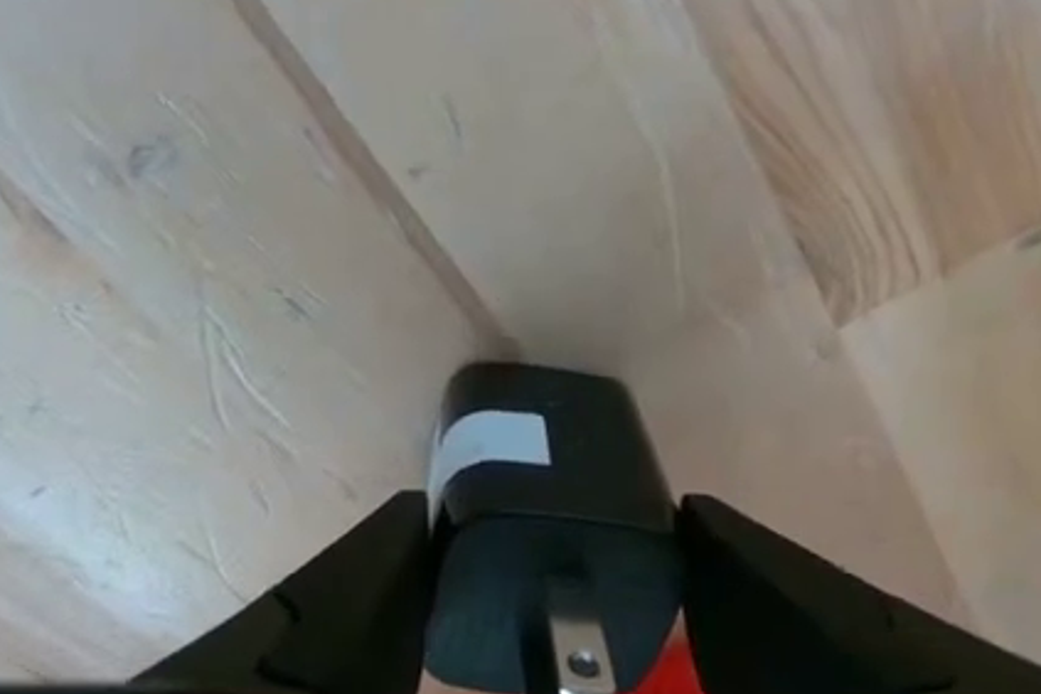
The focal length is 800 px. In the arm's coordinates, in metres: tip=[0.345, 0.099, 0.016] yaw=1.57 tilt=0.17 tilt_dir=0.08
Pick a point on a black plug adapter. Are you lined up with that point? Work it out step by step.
Black plug adapter: pixel (540, 498)
Where the gripper would land: (558, 526)
Error right in the image ≈ -0.004 m
Error up in the image ≈ 0.012 m
Image right, in the arm's axes = (cos(yaw), sin(yaw)) = (cos(1.57), sin(1.57)) = (0.001, 1.000)
Image up, in the arm's axes = (-sin(yaw), cos(yaw)) = (-1.000, 0.001)
Move = error right · image right + error up · image up = -0.004 · (0.001, 1.000) + 0.012 · (-1.000, 0.001) = (-0.012, -0.004) m
Target = tip + move = (0.345, 0.099) + (-0.012, -0.004) = (0.333, 0.095) m
Length of the move = √((-0.012)² + (-0.004)²) = 0.013 m
Lined up (within 0.02 m)? 0.013 < 0.02, so yes
